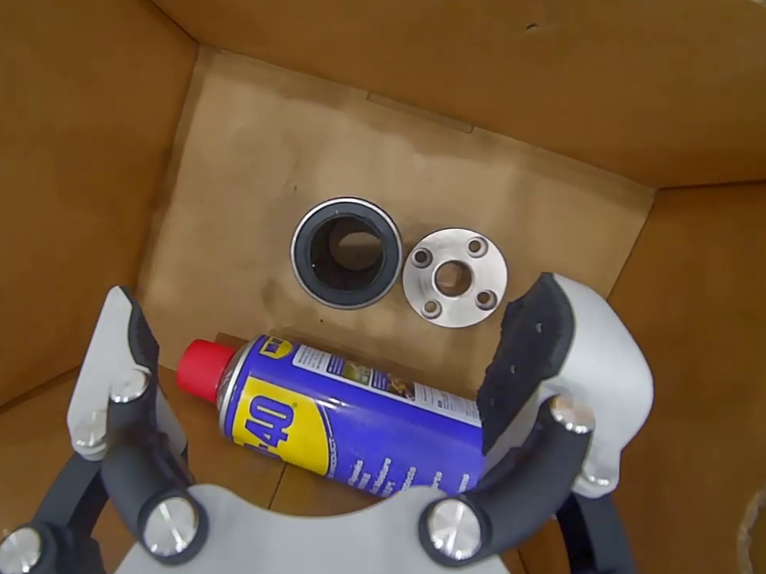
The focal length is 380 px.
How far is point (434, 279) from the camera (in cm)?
20.4
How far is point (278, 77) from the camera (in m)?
0.22
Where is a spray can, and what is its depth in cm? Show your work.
Position in the image: (376, 431)
Edges: (312, 470), (349, 360)
Size in pixels = sqrt((349 - 312)^2 + (470 - 360)^2) = 116 px
True size ≈ 5.9 cm
Depth = focal length * true size / size in pixels = 380 * 5.9 / 116 = 19.3 cm
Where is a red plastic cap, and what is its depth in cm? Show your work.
Position in the image: (202, 366)
Edges: (192, 393), (213, 342)
Size in pixels = sqrt((213 - 192)^2 + (393 - 342)^2) = 55 px
True size ≈ 3.0 cm
Depth = focal length * true size / size in pixels = 380 * 3.0 / 55 = 20.7 cm
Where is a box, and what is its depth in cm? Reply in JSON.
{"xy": [104, 78], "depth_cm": 17.3}
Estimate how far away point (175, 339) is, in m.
0.26
